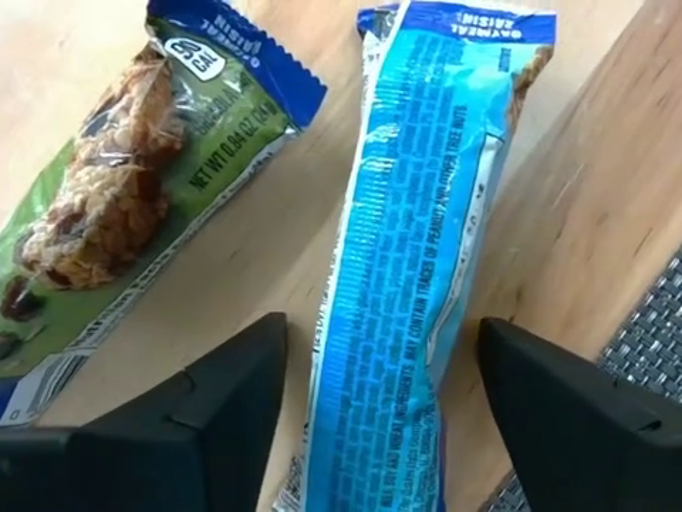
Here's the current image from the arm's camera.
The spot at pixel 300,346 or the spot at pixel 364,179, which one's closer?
The spot at pixel 364,179 is in front.
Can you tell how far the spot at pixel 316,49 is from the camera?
0.098 metres or so.
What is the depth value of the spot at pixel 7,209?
The camera is 0.099 metres from the spot at pixel 7,209.
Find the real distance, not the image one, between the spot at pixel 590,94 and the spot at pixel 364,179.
My estimate is 0.061 metres.
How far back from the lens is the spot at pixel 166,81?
0.082 metres.
